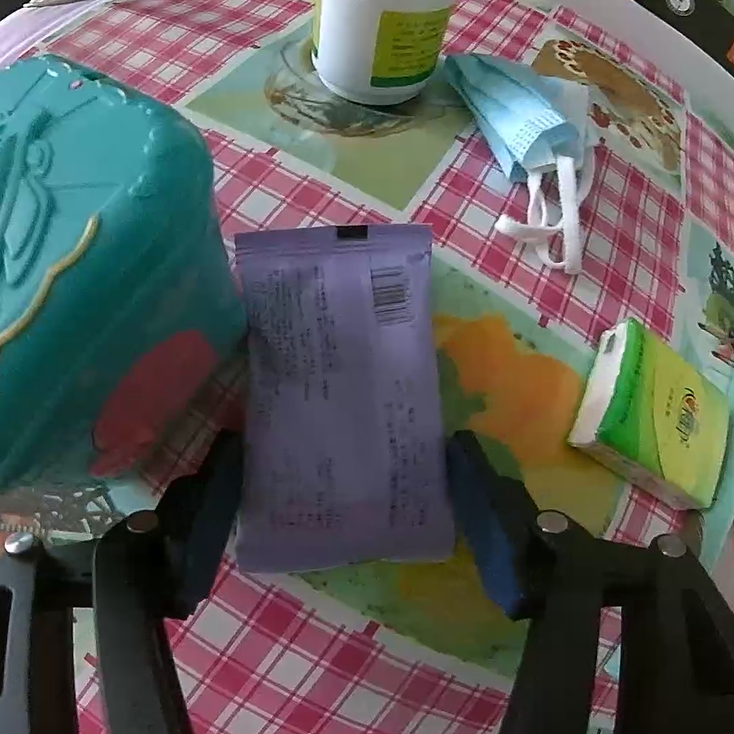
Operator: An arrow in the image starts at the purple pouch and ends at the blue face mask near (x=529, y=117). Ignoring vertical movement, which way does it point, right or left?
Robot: right
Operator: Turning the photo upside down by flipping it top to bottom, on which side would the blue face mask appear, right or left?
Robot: right
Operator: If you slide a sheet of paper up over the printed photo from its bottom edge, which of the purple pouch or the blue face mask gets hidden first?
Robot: the purple pouch
